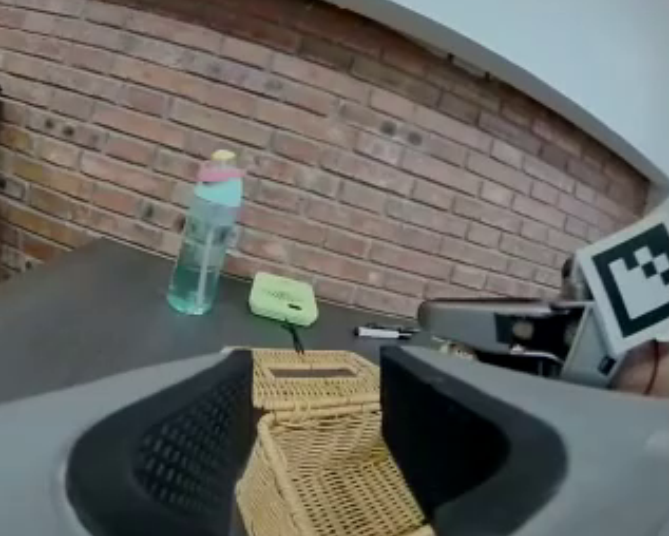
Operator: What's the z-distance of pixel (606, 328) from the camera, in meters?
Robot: 0.151 meters
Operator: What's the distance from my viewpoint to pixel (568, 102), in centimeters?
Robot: 64.4 centimeters
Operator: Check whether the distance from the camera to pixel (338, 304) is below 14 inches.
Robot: no
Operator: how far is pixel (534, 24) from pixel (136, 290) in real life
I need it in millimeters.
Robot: 1047 millimeters
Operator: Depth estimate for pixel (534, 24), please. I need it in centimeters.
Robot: 55.3 centimeters
